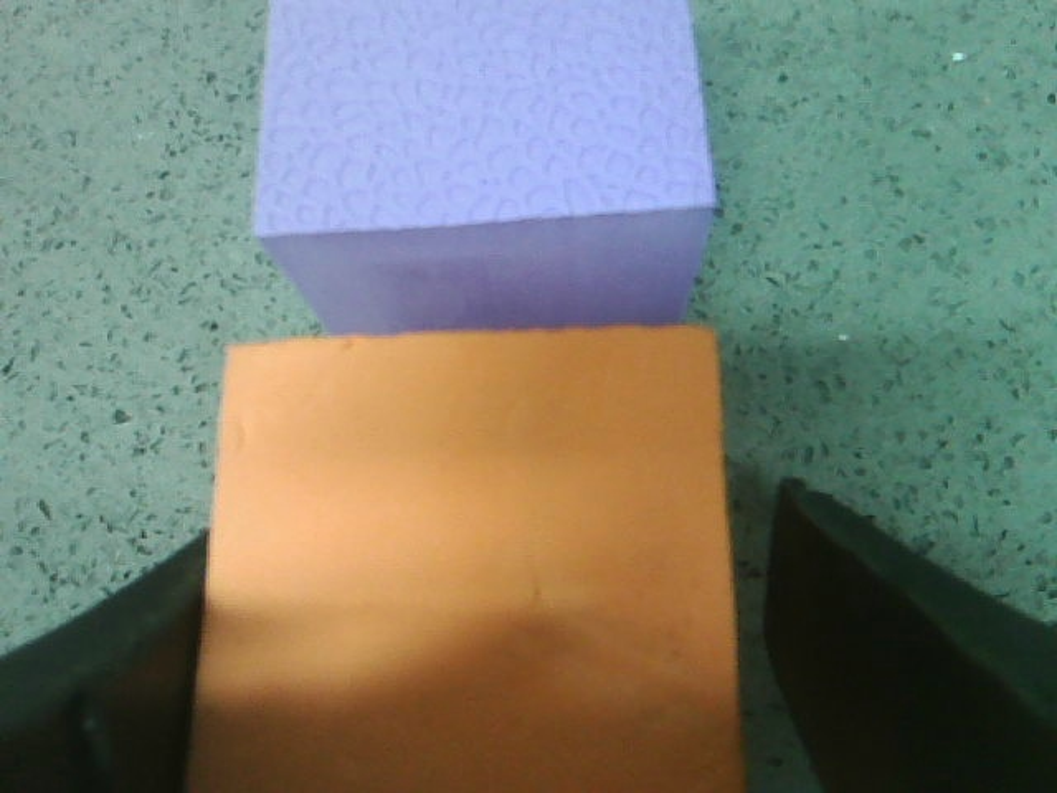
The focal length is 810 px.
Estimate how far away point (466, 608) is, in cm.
8.8
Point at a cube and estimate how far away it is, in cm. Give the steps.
Pixel: (474, 164)
Endpoints: (258, 166), (710, 166)
Size in pixels = 710 − 258 = 452 px
Physical size ≈ 6.0 cm
Depth = focal length × physical size / size in pixels = 810 × 6.0 / 452 = 10.8 cm
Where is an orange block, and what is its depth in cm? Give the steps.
Pixel: (471, 590)
Endpoints: (210, 560), (729, 560)
Size in pixels = 729 − 210 = 519 px
Physical size ≈ 5.7 cm
Depth = focal length × physical size / size in pixels = 810 × 5.7 / 519 = 8.9 cm
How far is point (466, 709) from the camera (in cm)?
8.4
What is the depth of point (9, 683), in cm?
6.6
